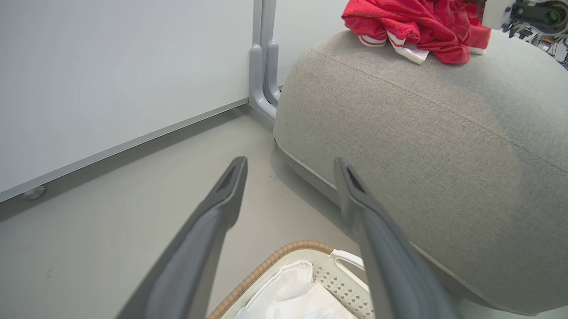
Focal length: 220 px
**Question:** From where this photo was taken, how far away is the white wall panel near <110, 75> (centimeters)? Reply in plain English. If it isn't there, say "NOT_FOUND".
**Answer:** The distance between the lens and the white wall panel near <110, 75> is 41.9 centimetres.

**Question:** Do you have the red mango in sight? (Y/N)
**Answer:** N

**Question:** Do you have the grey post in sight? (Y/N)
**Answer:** Y

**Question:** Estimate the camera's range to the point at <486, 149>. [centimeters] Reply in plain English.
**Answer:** The point at <486, 149> lies at roughly 26.1 centimetres from the camera.

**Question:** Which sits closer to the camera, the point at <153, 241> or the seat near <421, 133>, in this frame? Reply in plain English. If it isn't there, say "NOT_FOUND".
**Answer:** Of the point at <153, 241> and the seat near <421, 133>, the shallower in depth is the seat near <421, 133>.

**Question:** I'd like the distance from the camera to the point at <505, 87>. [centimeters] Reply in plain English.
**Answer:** Relative to the camera, the point at <505, 87> sits at a depth of 28.8 centimetres.

